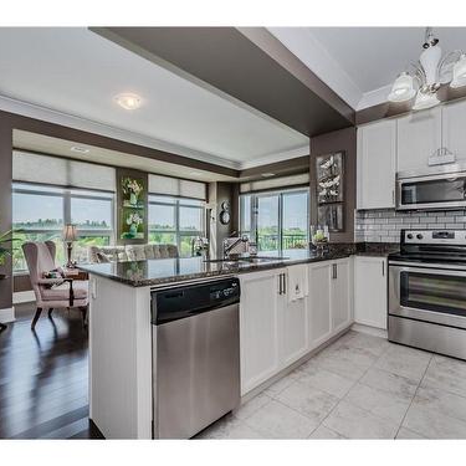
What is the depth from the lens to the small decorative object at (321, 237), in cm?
343.0
